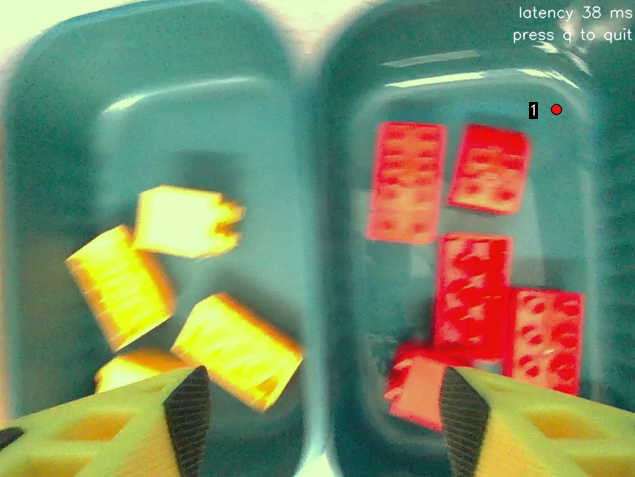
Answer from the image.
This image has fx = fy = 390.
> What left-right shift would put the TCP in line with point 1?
For point 1: 12.9 centimetres to the right.
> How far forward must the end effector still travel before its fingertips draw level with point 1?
I'd say 15.5 centimetres.
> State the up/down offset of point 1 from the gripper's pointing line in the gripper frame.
4.4 centimetres up relative to the gripper axis.
